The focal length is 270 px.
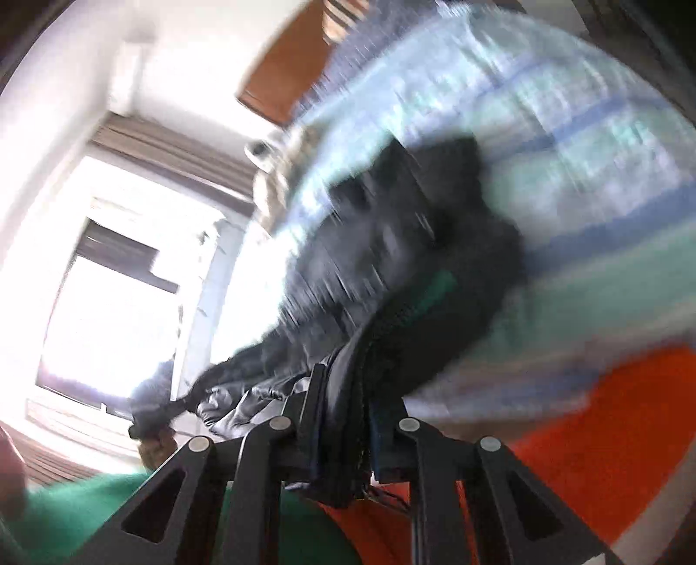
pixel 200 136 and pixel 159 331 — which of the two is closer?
pixel 200 136

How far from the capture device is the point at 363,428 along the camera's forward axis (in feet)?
0.273

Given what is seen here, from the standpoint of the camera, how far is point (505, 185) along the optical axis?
0.962 feet

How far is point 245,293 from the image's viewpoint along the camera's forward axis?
0.967m

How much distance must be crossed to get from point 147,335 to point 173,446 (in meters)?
2.845

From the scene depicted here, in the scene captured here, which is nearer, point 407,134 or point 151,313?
point 407,134

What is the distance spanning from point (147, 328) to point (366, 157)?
119.04 inches

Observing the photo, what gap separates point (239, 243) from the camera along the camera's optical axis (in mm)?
2304

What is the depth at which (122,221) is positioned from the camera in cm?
214.5

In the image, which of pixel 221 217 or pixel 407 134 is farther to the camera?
pixel 221 217

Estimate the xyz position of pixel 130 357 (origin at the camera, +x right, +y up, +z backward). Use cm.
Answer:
(-242.8, -61.6, -228.1)

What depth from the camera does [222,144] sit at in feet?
6.844

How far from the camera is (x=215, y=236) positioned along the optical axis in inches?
86.00

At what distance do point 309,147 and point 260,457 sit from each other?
122.0 cm

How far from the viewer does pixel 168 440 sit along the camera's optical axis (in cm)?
36.5

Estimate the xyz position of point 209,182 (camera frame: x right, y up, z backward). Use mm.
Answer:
(-1271, 1147, -2121)

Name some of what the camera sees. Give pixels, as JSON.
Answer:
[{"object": "bright window", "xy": [109, 283]}, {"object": "jacket", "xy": [392, 261]}]

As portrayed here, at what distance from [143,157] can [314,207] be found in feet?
7.478
